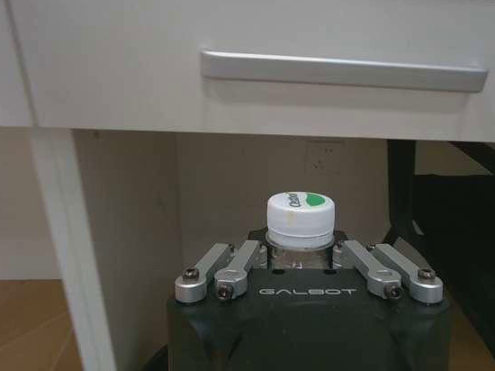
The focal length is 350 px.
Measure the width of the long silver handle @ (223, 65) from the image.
1.9cm
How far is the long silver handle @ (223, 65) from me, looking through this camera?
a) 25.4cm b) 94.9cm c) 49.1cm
a) 25.4cm
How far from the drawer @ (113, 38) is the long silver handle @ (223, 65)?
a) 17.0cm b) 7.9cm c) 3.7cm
b) 7.9cm
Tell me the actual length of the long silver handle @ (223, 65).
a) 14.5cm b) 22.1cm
b) 22.1cm
